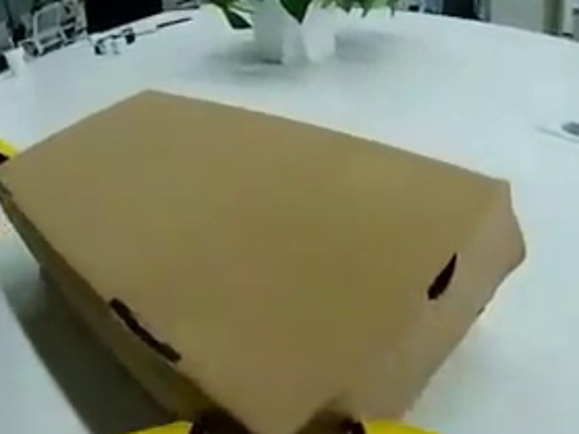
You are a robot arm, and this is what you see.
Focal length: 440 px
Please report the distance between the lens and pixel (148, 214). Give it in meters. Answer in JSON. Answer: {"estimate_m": 0.174}
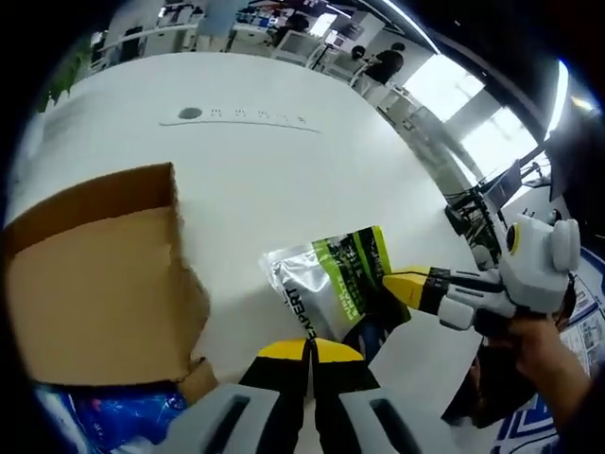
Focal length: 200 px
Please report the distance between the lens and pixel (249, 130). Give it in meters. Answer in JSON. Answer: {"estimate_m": 0.256}
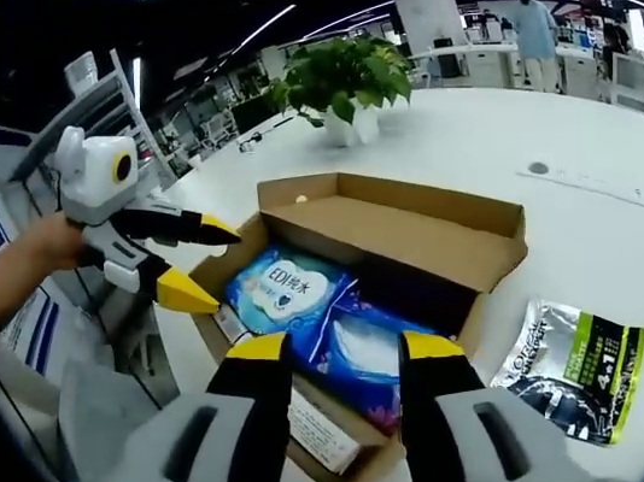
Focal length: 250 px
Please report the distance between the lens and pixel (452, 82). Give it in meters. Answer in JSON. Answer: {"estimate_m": 3.243}
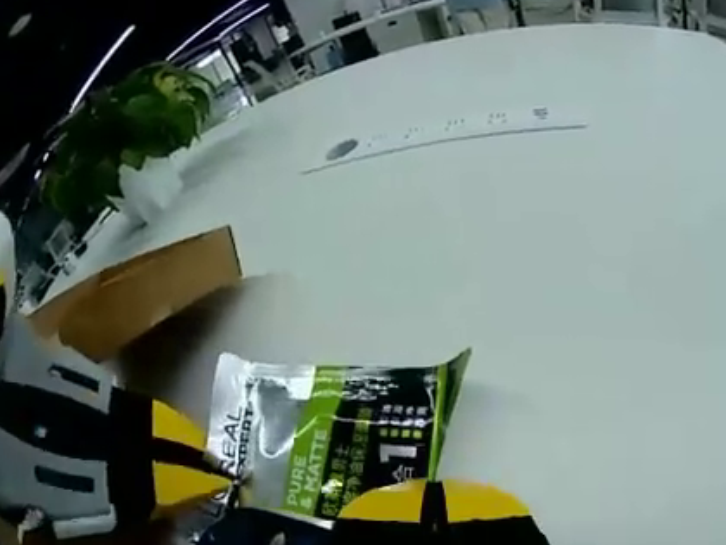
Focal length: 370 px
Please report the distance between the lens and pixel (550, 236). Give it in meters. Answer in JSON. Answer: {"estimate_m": 0.185}
